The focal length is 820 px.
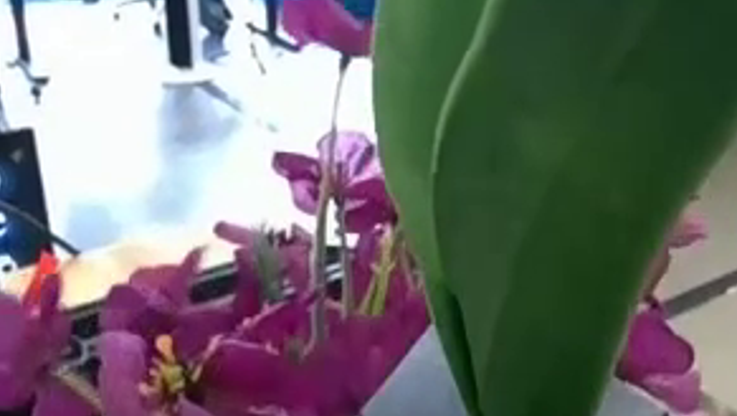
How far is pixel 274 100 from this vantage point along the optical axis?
12.285ft

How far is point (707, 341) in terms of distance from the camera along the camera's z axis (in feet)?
6.770

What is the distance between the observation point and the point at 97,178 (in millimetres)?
2940

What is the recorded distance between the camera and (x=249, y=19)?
438.2 cm

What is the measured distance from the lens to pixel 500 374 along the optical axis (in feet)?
0.243

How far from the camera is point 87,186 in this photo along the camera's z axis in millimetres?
2896

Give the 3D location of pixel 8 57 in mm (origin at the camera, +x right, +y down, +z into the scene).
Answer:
(-1571, -661, 3719)

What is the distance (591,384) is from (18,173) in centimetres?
213.4

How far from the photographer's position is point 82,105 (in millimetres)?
3634

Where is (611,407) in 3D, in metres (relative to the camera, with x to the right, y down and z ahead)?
(0.023, 0.019, 0.075)

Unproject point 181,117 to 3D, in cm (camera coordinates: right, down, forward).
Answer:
(-77.8, -37.6, 351.5)

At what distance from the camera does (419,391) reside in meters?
0.080

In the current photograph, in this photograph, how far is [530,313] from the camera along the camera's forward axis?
7.1cm
